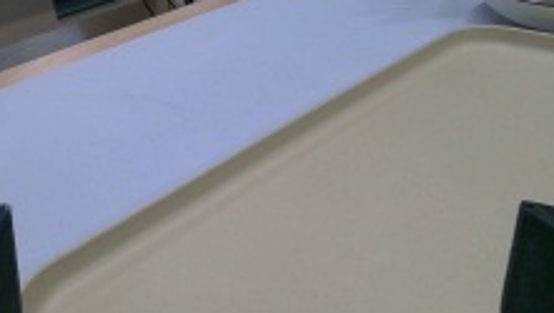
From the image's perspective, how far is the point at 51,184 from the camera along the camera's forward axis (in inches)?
10.86

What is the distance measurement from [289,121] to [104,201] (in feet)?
0.355

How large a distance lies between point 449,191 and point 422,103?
0.089 metres

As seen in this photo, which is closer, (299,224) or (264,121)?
(299,224)

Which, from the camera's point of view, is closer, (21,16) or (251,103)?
(251,103)

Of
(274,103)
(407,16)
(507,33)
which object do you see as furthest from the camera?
(407,16)

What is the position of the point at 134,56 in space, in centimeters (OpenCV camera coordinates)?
(-11.6, -8.1, 43.3)

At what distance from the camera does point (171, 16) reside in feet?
1.849

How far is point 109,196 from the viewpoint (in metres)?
0.264

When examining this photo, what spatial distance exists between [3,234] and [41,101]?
0.311 m

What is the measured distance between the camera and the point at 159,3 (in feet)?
5.127

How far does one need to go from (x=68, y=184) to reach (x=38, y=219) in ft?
0.100

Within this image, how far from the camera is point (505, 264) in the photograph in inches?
8.61

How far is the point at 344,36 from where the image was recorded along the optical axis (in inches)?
17.51

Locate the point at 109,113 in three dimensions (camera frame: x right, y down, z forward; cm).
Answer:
(-10.9, -2.8, 34.4)

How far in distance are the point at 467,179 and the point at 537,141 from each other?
5.3 centimetres

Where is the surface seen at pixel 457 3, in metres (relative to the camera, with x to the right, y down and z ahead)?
(0.152, -0.130, 0.502)

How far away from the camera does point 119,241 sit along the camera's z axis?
225 mm

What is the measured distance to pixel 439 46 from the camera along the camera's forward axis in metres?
0.395

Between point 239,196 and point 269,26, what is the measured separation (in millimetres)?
252

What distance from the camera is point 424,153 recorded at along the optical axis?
28.9cm

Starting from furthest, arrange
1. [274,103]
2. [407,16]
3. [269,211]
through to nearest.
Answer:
[407,16], [274,103], [269,211]

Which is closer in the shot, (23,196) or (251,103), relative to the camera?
(23,196)
